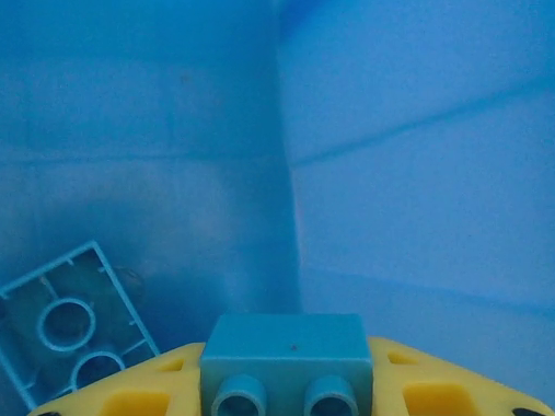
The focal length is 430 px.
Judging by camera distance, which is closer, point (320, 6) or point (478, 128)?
point (478, 128)

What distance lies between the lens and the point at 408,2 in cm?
9.6

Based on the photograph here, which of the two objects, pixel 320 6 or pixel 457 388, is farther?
pixel 320 6

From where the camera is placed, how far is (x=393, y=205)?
0.109m

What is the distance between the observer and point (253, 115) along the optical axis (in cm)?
15.1

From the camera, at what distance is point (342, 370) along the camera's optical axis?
7.0 cm

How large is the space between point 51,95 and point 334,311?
0.109m

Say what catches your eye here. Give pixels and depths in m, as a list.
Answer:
- light blue brick [286,374]: 0.071 m

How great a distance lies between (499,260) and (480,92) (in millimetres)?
33

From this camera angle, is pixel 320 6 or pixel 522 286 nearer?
pixel 522 286

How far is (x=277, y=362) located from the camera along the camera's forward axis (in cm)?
7.1

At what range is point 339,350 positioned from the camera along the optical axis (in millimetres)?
73

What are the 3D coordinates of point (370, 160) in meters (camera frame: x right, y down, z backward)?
(0.025, -0.013, -0.115)

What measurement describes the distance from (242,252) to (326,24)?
78 millimetres

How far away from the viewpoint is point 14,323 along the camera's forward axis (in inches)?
4.16

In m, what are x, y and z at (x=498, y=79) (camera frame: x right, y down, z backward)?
(0.041, -0.024, -0.079)

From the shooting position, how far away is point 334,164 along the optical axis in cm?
13.0

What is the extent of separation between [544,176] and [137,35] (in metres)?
0.122
